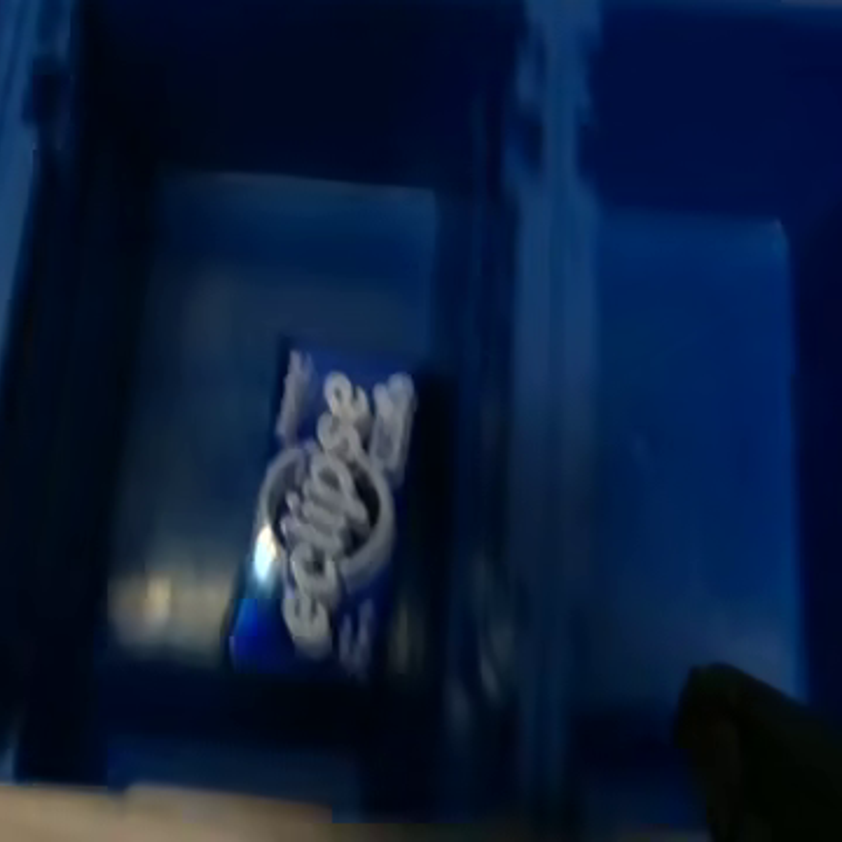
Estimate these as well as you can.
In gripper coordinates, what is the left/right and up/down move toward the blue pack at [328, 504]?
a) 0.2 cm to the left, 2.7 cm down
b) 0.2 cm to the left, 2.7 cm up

a)

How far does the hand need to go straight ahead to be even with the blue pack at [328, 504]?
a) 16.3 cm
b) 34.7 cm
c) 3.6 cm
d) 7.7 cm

d)

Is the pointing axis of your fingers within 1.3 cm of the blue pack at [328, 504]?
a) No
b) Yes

a)

